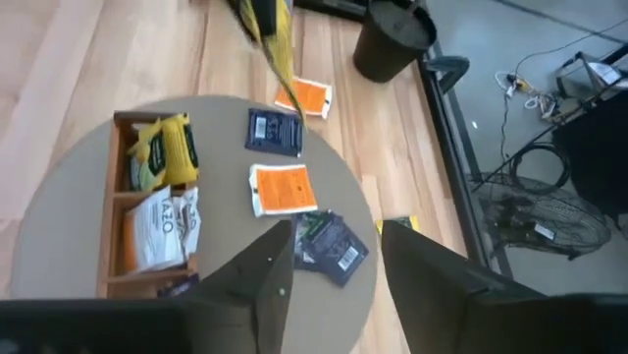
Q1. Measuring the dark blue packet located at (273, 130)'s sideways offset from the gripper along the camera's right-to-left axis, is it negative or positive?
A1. Positive.

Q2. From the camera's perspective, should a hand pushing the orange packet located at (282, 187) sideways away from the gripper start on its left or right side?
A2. Right.

